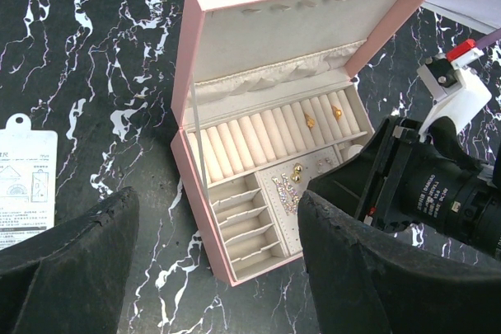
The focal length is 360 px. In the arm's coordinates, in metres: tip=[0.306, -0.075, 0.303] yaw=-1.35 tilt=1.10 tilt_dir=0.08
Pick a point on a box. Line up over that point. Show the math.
Box: pixel (288, 24)
Where the gripper would land: (153, 218)
Offset right in the picture ~ 0.091 m
Offset up in the picture ~ 0.161 m
Picture right, in the arm's axes = (cos(yaw), sin(yaw)) = (cos(-1.35), sin(-1.35)) = (0.219, -0.976)
Picture up, in the arm's axes = (-sin(yaw), cos(yaw)) = (0.976, 0.219)
Move = offset right * picture right + offset up * picture up = 0.091 * (0.219, -0.976) + 0.161 * (0.976, 0.219) = (0.177, -0.054) m
New position = tip + move = (0.306, -0.075) + (0.177, -0.054) = (0.483, -0.129) m
Distance to move = sqrt(0.177**2 + (-0.054)**2) = 0.185 m
Lined up before the move (within 0.02 m)? 0.185 >= 0.02, so no
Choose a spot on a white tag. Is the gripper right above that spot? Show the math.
White tag: pixel (16, 149)
Where the gripper would land: (153, 218)
Offset right in the picture ~ -0.156 m
Offset up in the picture ~ 0.072 m
Picture right, in the arm's axes = (cos(yaw), sin(yaw)) = (cos(-1.35), sin(-1.35)) = (0.219, -0.976)
Picture up, in the arm's axes = (-sin(yaw), cos(yaw)) = (0.976, 0.219)
Move = offset right * picture right + offset up * picture up = -0.156 * (0.219, -0.976) + 0.072 * (0.976, 0.219) = (0.036, 0.168) m
New position = tip + move = (0.306, -0.075) + (0.036, 0.168) = (0.342, 0.093) m
Distance to move = sqrt(0.036**2 + 0.168**2) = 0.172 m
Lined up (within 0.02 m)? 0.172 >= 0.02, so no
